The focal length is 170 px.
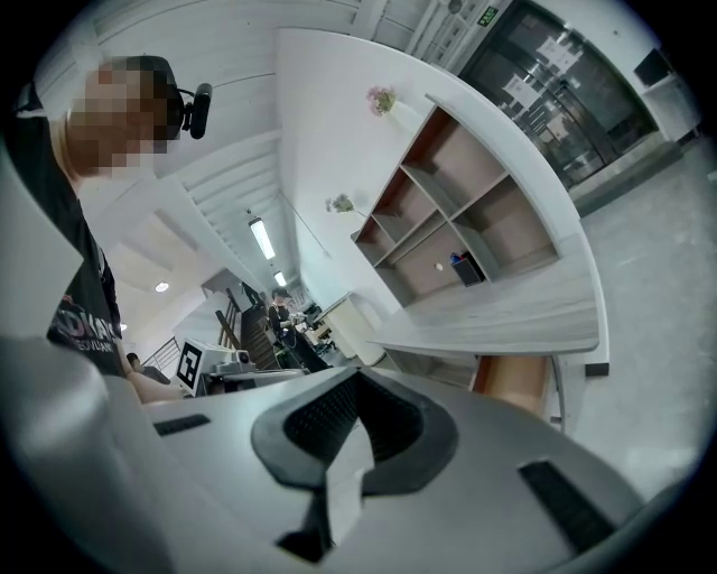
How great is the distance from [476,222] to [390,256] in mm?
481

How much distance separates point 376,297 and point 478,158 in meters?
1.351

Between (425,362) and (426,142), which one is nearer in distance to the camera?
(426,142)

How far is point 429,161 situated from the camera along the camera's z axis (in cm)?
51.5

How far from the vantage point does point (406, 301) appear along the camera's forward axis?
1007mm

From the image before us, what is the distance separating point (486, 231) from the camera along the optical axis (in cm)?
50.4

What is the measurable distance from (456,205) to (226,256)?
3001 millimetres

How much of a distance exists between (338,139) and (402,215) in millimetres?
601

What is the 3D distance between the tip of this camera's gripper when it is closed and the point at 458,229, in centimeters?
55.9

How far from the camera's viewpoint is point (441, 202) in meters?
0.501

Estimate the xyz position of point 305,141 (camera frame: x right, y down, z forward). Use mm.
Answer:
(-406, -1102, 1035)

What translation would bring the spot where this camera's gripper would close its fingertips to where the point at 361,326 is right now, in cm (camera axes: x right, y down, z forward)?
(3.3, 34.1, 150.8)

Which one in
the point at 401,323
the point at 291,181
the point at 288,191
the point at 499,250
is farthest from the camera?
the point at 288,191

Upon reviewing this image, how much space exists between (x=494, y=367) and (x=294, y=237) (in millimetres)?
3219

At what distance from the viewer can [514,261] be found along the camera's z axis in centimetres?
45.6

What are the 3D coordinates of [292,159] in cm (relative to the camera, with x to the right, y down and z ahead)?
(-62.2, -120.0, 133.6)

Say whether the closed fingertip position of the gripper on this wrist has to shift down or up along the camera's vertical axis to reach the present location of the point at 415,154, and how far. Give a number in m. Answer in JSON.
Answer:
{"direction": "up", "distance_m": 0.501}

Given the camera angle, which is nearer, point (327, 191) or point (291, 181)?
point (327, 191)

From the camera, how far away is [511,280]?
395mm

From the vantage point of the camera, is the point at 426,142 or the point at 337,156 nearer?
the point at 426,142

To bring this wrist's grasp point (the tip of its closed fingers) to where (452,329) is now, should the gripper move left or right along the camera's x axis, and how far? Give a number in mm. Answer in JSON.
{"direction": "right", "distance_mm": 270}

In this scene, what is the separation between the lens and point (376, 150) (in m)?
0.678

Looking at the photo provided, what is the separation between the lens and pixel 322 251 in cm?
214.0

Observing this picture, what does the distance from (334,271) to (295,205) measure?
1.006 m

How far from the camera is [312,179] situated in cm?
129.9

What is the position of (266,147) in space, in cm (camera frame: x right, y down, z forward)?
(-98.9, -148.4, 138.2)

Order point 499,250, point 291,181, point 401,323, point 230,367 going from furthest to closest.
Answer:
point 291,181 → point 401,323 → point 499,250 → point 230,367
